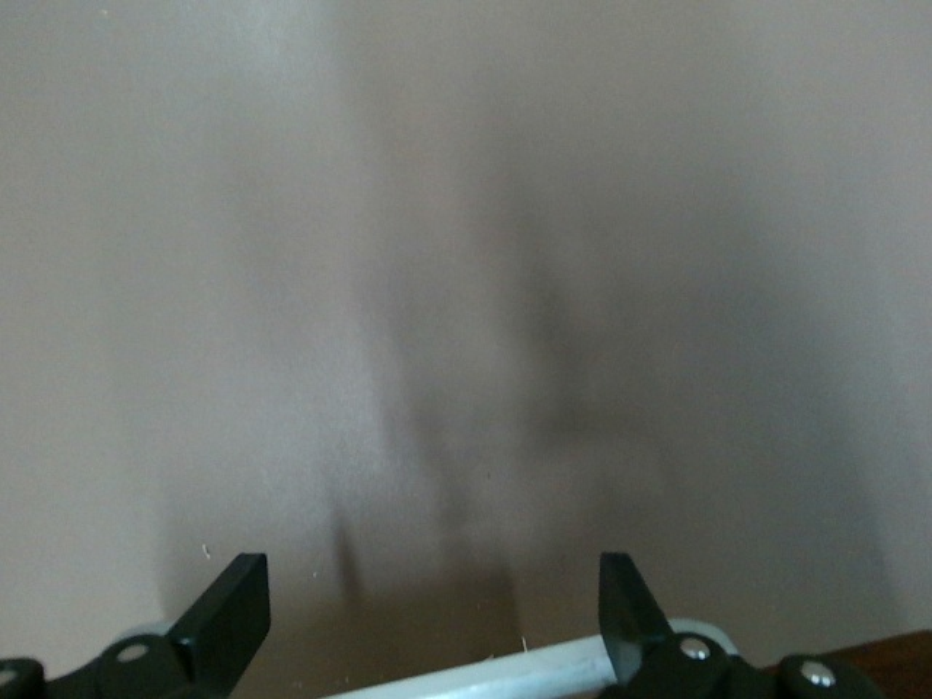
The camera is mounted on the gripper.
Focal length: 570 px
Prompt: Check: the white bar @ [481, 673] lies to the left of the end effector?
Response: no

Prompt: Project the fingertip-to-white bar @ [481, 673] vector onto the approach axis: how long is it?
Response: 0.7 cm

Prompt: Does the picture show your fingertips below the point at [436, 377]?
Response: yes

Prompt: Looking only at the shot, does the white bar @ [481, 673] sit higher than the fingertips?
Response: no

